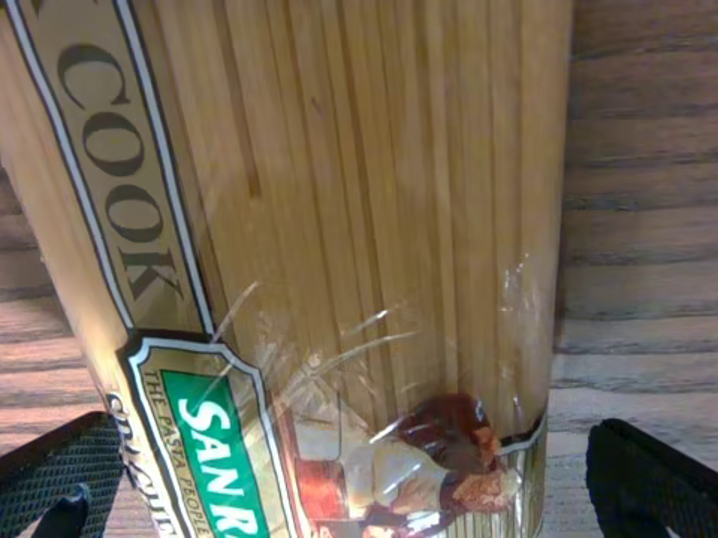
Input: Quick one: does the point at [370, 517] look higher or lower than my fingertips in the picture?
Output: lower
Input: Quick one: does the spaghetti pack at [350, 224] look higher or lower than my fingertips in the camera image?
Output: higher
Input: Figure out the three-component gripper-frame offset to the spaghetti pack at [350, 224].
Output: 0.001 m right / 0.048 m up / 0.006 m back
